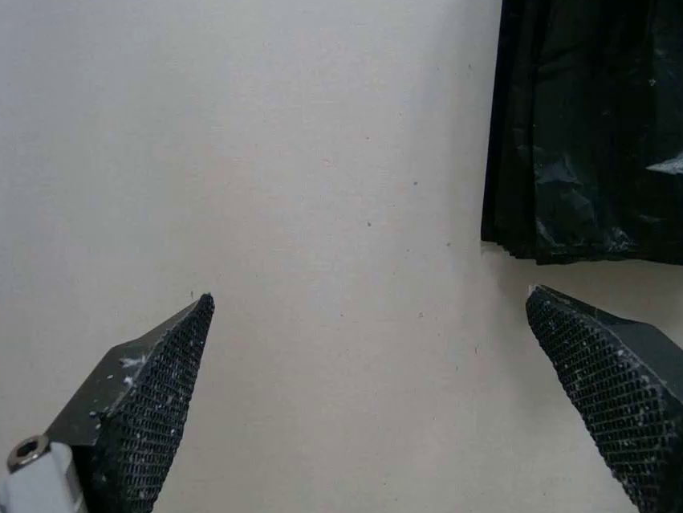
[INFO] point (448, 203) distance from lens: 51.4 centimetres
[INFO] est. distance point (144, 215) to point (448, 203): 42.2 centimetres
[INFO] distance point (579, 185) to point (542, 112): 6.9 centimetres
